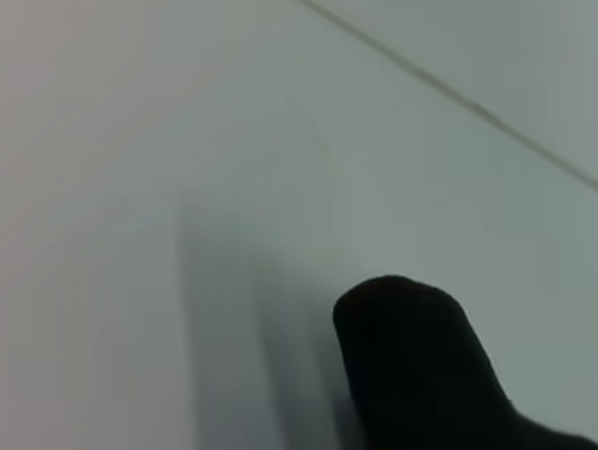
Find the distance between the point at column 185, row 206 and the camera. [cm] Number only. 23.8
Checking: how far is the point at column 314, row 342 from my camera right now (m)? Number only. 0.247
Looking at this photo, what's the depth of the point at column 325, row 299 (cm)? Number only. 25.8
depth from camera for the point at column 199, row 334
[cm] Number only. 22.1
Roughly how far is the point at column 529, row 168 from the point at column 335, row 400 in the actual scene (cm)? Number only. 16.8
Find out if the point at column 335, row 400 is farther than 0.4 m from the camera no
